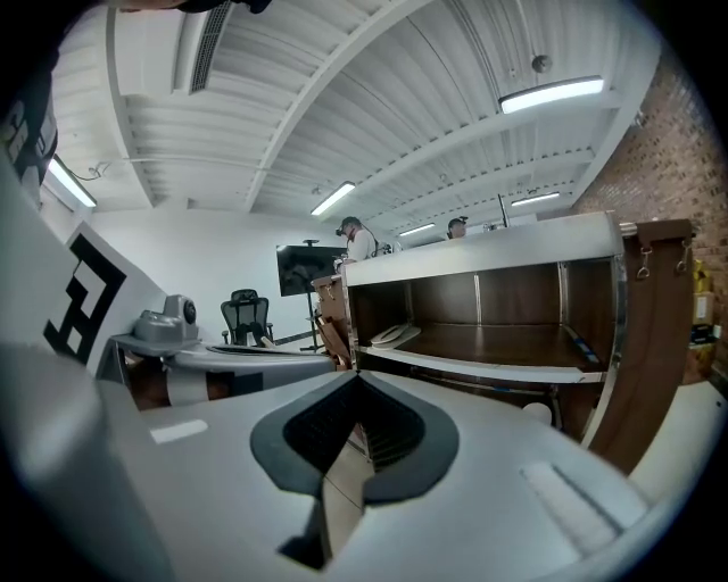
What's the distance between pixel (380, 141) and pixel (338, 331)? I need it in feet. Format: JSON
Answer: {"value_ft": 8.2}
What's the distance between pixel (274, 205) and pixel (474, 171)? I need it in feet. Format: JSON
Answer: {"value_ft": 13.2}
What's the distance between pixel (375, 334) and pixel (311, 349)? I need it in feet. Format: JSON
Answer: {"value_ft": 7.1}
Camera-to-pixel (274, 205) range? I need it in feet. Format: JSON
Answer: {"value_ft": 10.4}
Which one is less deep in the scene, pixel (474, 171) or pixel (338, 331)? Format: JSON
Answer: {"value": "pixel (338, 331)"}
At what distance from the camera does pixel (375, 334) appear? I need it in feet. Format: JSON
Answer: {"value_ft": 2.3}
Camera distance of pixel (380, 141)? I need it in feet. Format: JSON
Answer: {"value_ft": 6.2}
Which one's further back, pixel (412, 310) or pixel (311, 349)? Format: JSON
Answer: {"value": "pixel (311, 349)"}
